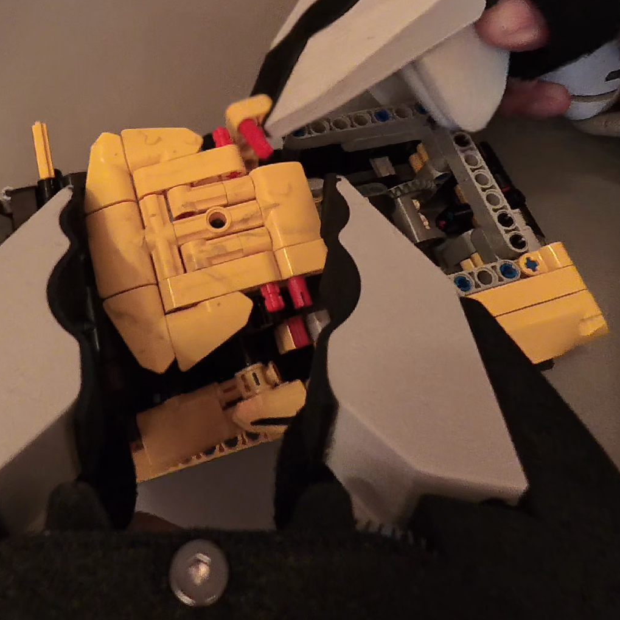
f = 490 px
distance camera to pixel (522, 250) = 17 cm
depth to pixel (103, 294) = 12 cm
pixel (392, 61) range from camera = 13 cm
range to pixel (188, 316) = 12 cm
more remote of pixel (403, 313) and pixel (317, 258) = Pixel (317, 258)
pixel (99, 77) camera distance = 20 cm
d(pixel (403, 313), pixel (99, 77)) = 19 cm
